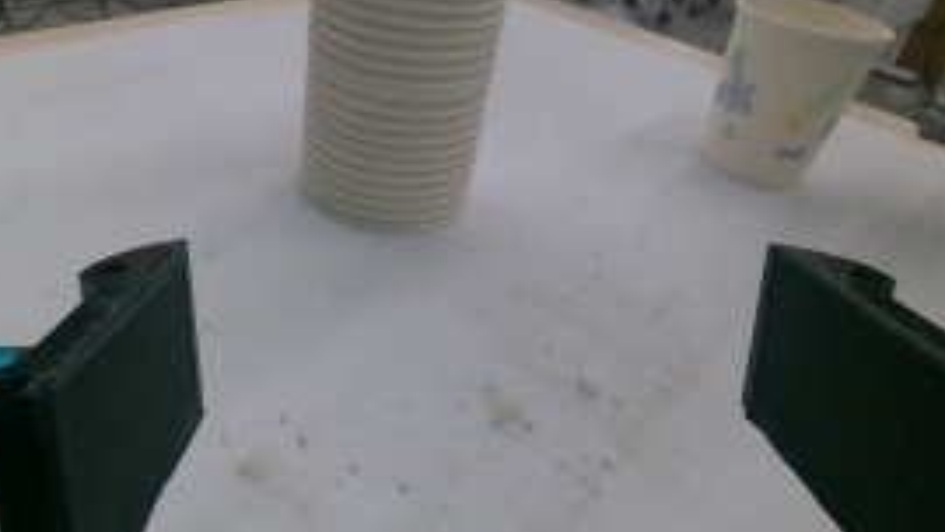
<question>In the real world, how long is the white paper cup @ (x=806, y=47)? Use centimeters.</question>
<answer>Estimated 9.8 centimeters.</answer>
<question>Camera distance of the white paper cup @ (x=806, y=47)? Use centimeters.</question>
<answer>Somewhere near 34.0 centimeters.</answer>
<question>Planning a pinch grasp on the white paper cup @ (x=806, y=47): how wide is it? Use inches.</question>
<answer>That'd be about 2.2 inches.</answer>
